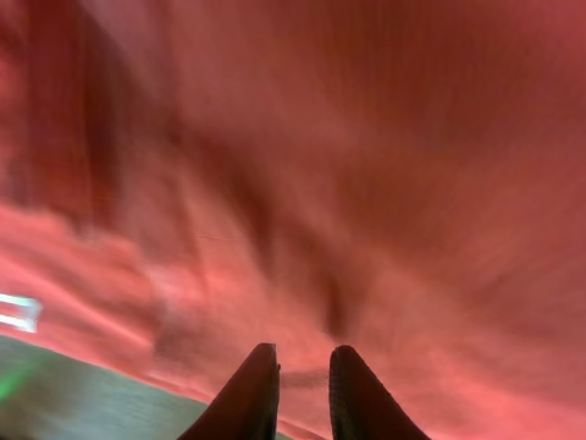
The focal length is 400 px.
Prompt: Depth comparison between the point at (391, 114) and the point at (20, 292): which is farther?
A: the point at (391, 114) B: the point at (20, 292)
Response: B: the point at (20, 292)

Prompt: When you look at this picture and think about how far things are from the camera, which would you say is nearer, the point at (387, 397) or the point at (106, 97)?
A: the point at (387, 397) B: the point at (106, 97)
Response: A: the point at (387, 397)

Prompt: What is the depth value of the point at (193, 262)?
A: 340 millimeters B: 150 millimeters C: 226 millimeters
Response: B: 150 millimeters

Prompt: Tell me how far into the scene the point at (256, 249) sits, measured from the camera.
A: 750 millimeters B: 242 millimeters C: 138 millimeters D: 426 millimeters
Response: C: 138 millimeters

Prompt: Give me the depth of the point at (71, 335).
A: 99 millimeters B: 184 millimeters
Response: B: 184 millimeters

